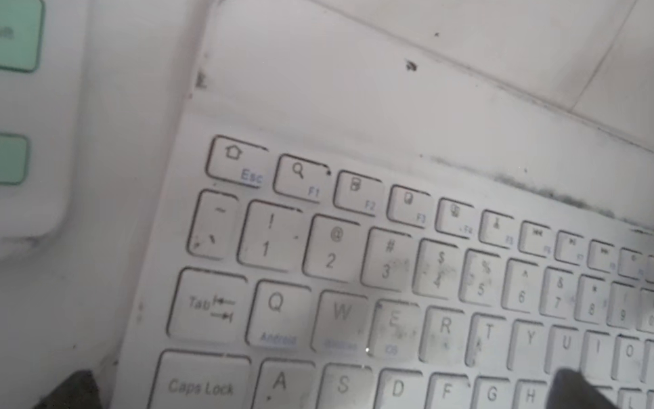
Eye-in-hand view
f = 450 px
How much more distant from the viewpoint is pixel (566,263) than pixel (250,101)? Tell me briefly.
About 4.9 cm further away.
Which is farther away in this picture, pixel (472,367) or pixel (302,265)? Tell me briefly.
The more distant is pixel (472,367).
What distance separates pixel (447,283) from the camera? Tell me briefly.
That's 13.8 cm.
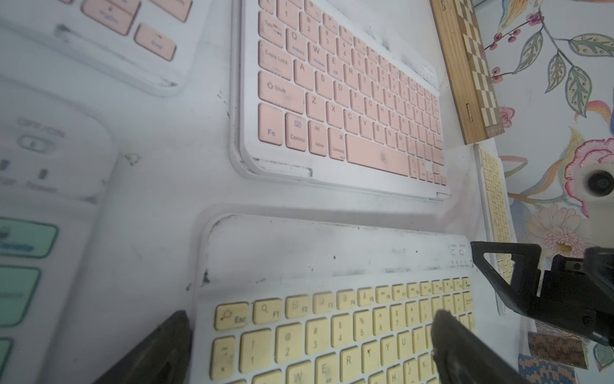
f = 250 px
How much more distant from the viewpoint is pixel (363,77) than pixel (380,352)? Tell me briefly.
About 3.3 cm further away.
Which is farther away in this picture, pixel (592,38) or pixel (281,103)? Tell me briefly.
The more distant is pixel (592,38).
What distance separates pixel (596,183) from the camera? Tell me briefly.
That's 20.3 cm.
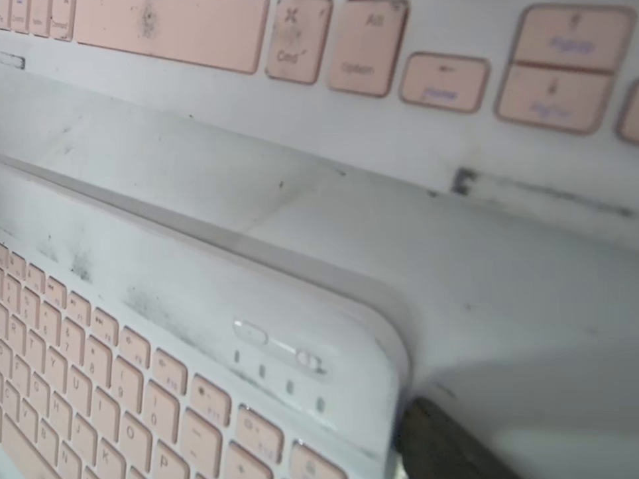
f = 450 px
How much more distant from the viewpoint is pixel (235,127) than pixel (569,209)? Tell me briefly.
About 2.4 cm further away.
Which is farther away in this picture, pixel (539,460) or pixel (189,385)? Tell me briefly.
The more distant is pixel (189,385).
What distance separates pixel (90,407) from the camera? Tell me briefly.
That's 16.6 cm.
